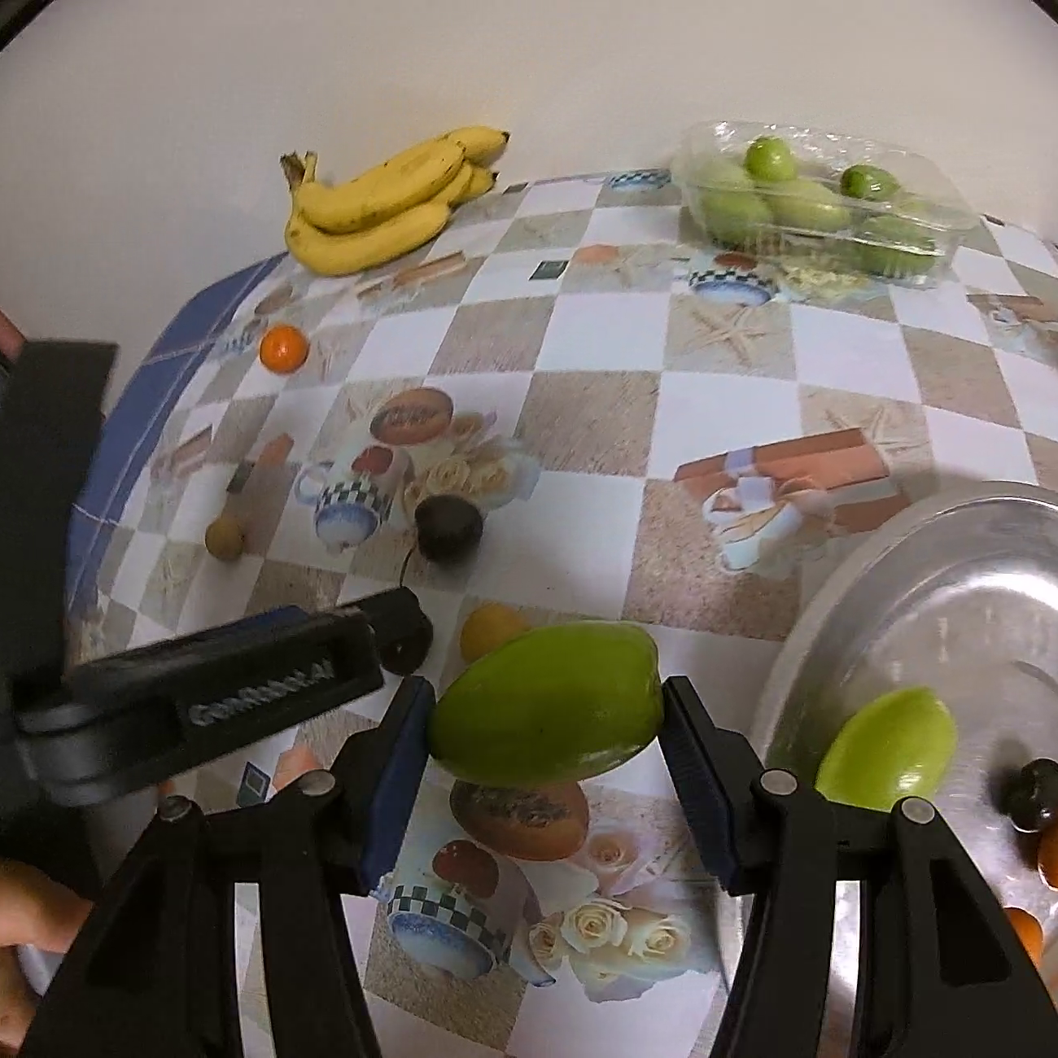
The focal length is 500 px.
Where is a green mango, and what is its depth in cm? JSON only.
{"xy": [548, 713], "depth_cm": 9.7}
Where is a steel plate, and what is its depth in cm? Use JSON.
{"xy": [951, 587], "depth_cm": 14.3}
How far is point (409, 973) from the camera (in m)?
0.143
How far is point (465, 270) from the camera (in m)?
0.306
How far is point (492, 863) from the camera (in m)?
0.157
